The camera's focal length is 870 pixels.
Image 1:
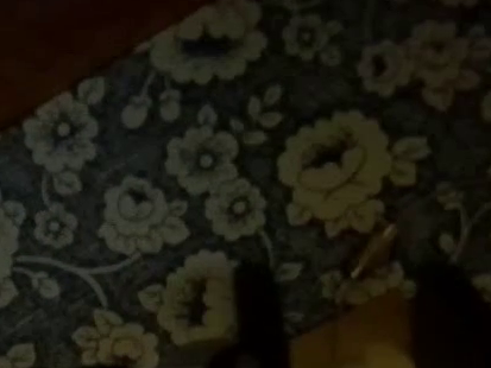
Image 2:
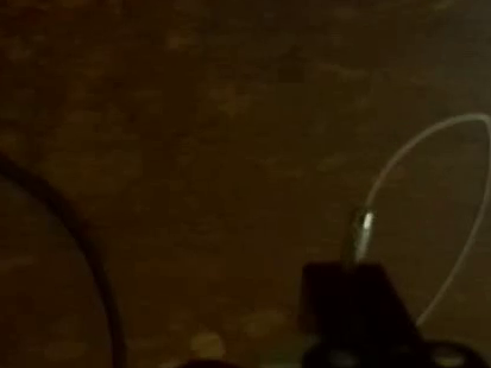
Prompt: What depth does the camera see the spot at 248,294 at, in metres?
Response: 0.346

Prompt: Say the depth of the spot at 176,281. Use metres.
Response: 0.336

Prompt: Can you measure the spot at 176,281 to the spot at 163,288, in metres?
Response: 0.006

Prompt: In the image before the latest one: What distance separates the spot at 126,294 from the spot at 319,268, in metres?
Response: 0.038

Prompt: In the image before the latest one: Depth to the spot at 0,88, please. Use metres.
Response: 0.108

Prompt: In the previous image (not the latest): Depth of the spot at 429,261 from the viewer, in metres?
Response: 0.173

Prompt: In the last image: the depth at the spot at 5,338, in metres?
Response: 0.327

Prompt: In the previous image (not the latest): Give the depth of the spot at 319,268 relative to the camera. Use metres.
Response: 0.172

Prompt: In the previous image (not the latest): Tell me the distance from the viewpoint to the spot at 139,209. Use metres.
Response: 0.167

